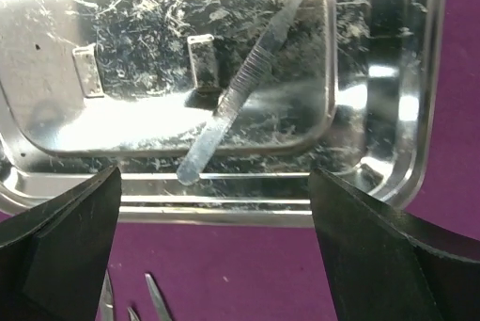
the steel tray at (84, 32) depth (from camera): 17.4 centimeters
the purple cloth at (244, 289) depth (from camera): 22.5 centimeters
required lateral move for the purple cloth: Right
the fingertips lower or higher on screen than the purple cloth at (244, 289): Higher
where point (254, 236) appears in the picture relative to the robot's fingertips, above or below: Below
